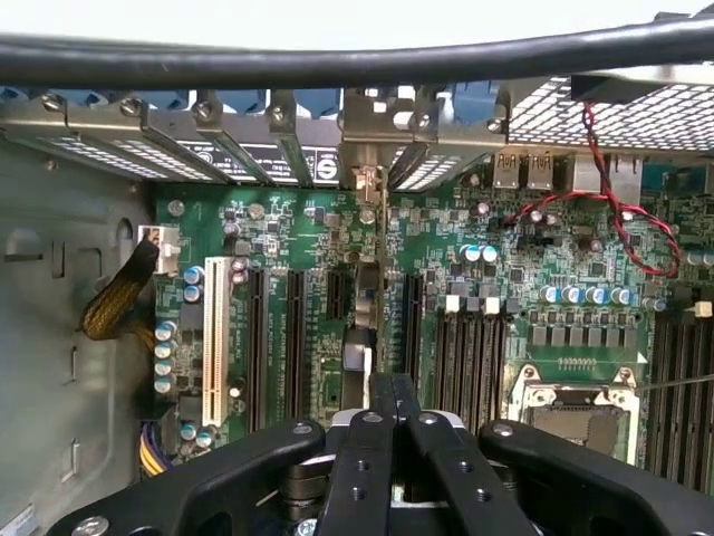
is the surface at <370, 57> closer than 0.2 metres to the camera yes
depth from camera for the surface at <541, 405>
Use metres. 0.242 metres
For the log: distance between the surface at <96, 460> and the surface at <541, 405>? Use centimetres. 22.4 centimetres
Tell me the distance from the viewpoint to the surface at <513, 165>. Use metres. 0.220 metres
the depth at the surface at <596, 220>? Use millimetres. 240 millimetres
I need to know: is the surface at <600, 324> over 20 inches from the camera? no
